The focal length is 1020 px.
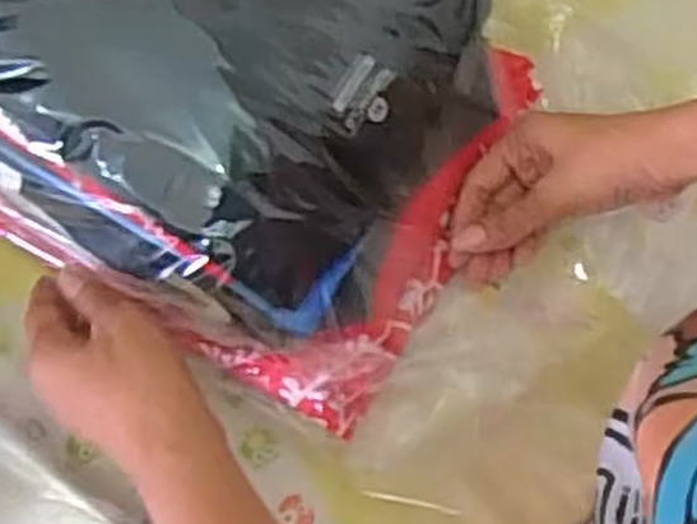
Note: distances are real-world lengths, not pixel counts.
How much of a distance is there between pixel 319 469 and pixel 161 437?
0.16 m

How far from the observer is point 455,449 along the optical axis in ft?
1.80

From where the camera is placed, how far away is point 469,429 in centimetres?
55.3

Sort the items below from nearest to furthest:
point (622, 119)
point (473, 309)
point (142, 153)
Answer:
1. point (142, 153)
2. point (622, 119)
3. point (473, 309)

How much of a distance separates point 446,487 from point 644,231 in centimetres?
19.9

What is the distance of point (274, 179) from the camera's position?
0.48m

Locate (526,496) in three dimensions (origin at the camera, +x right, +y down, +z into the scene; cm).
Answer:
(9.4, 12.4, 54.6)

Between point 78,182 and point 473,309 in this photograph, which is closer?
point 78,182

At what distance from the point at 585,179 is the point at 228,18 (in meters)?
0.20

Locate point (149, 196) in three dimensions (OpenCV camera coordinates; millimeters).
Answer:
(-93, -30, 472)

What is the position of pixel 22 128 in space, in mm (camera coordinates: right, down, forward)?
(-152, -63, 471)

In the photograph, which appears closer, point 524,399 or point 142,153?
point 142,153

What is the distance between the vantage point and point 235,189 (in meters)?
0.48

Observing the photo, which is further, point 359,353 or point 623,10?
point 623,10

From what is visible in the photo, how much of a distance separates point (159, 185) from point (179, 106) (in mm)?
39

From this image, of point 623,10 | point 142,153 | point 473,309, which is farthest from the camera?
point 623,10

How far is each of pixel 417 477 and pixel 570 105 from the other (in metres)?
0.25

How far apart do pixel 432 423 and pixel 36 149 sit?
25.1 centimetres

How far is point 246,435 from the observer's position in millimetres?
567

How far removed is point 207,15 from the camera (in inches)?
19.14

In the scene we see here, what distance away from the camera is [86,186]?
1.578ft

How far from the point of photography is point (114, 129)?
1.550 ft

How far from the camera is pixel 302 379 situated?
0.54 meters
